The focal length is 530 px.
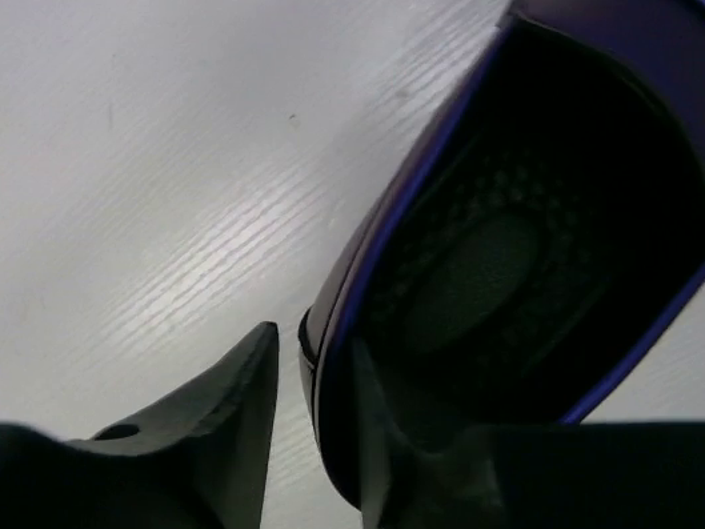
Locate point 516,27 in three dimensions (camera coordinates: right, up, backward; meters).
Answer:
(0.037, 0.053, -0.119)

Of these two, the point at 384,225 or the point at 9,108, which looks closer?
the point at 384,225

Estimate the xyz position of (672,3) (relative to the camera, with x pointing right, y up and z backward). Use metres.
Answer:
(0.069, 0.056, -0.115)

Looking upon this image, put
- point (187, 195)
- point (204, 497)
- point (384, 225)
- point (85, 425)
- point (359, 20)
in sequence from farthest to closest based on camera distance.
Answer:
point (85, 425) → point (187, 195) → point (359, 20) → point (384, 225) → point (204, 497)

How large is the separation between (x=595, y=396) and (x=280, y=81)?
0.162 metres

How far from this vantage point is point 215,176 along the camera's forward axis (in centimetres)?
22.4

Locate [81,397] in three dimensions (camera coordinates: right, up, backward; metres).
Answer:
(-0.132, -0.065, -0.250)

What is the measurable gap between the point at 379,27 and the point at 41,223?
0.173 metres

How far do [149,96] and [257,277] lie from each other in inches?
3.55

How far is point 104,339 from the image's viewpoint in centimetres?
24.3

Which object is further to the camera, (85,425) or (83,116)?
(85,425)

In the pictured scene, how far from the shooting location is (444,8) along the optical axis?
7.96 inches

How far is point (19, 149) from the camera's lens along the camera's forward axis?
9.10 inches

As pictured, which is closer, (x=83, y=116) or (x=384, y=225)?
(x=384, y=225)

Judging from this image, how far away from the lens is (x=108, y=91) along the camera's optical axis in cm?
22.2

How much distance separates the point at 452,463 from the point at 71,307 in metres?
0.247

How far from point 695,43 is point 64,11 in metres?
0.230

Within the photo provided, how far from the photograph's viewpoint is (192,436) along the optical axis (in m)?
0.069

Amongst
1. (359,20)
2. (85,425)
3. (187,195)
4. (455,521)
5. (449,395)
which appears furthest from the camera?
(85,425)

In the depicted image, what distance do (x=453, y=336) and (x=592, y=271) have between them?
2.03 inches

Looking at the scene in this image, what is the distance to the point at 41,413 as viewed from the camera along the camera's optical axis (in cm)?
25.4

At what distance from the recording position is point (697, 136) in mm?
112

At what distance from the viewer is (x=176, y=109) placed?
220mm
